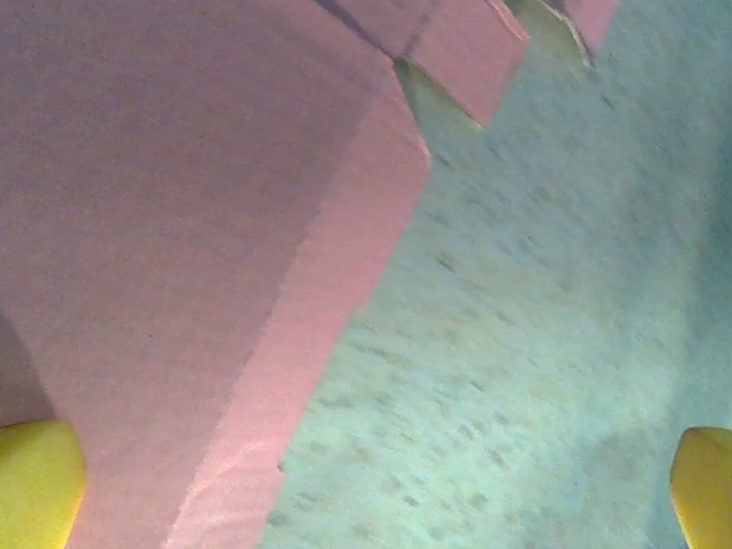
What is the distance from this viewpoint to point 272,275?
0.11 metres

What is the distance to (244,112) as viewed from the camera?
0.10 m

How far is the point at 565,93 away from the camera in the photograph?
0.15 meters

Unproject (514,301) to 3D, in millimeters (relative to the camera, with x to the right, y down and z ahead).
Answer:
(41, 7, 165)

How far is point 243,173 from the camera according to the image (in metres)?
0.10

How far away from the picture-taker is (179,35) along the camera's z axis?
0.09m

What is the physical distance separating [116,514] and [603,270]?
0.15 meters

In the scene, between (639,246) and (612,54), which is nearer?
(612,54)

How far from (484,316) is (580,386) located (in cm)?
7.0

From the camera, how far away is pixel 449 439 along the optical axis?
6.62 inches

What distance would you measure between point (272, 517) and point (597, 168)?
0.415 feet

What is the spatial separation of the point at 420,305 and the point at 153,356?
63 millimetres

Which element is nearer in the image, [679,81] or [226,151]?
[226,151]

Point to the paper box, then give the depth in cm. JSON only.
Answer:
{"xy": [153, 102], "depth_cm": 8.9}

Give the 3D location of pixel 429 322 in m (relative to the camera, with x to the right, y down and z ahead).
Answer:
(0.015, 0.012, 0.146)

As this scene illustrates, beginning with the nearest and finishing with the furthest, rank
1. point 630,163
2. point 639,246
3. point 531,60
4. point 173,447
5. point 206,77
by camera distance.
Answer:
point 206,77 < point 173,447 < point 531,60 < point 630,163 < point 639,246

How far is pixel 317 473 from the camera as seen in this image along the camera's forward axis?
0.14 m

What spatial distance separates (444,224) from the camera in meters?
0.14
